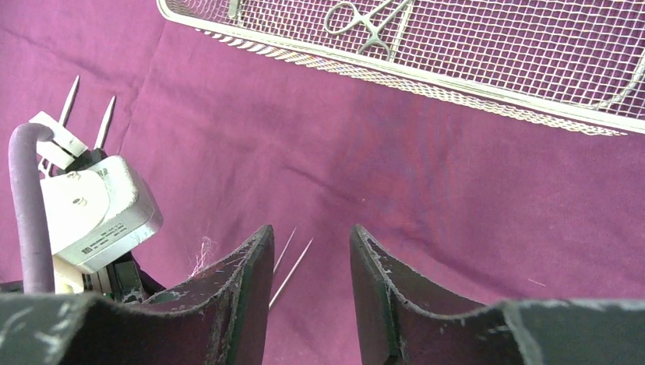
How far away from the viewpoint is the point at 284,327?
28.8 cm

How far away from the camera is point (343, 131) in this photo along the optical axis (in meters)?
0.273

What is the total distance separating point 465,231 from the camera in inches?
9.36

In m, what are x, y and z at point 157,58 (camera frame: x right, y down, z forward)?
(-0.172, -0.129, 0.350)

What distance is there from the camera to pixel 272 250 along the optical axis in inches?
5.03

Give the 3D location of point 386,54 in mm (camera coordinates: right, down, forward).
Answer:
(49, -98, 259)

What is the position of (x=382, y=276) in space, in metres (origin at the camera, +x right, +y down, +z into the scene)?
(0.016, 0.025, 0.088)

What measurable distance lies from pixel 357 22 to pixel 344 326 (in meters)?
0.242

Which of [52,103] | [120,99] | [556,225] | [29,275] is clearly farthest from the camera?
[52,103]

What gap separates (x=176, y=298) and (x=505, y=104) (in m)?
0.187

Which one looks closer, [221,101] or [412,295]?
[412,295]

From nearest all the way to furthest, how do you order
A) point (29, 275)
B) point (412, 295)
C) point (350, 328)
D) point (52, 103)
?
point (412, 295), point (29, 275), point (350, 328), point (52, 103)

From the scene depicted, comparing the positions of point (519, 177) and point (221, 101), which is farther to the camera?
point (221, 101)

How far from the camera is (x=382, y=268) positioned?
94 mm

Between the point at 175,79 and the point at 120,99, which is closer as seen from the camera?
the point at 175,79

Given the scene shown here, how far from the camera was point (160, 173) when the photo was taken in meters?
0.343

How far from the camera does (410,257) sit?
0.818 ft

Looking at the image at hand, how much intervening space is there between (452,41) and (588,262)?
0.173m

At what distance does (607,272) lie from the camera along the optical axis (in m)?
0.208

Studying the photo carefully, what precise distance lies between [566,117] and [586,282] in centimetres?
11.2

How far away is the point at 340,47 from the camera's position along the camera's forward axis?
273 mm

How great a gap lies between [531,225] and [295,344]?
205mm

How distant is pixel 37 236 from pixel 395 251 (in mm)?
211
